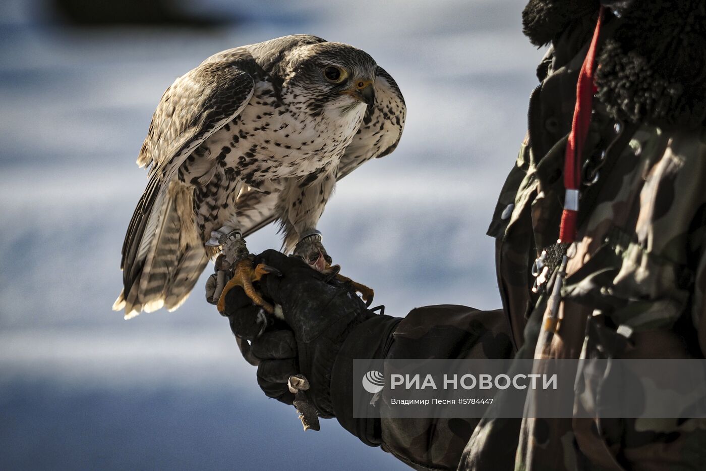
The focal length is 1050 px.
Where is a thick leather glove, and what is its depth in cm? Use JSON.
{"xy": [302, 329], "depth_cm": 131.4}
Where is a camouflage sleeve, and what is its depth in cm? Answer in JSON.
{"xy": [418, 344], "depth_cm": 116.1}
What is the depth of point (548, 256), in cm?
94.9
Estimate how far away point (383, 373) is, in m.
1.18
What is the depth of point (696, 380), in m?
0.89
